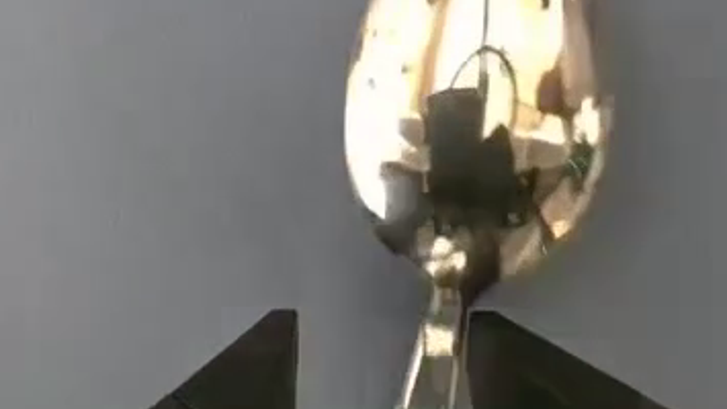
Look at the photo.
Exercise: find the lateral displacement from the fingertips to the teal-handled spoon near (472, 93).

1.1 cm to the right

